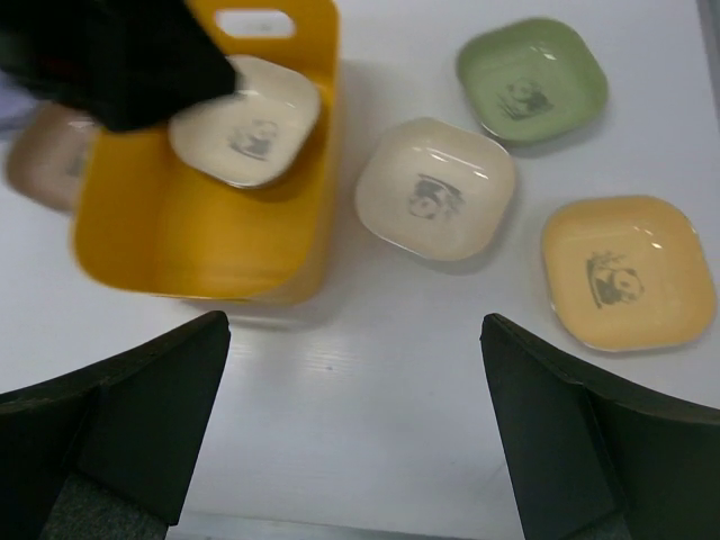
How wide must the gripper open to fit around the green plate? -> 13 centimetres.
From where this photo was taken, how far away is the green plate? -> 50 centimetres.
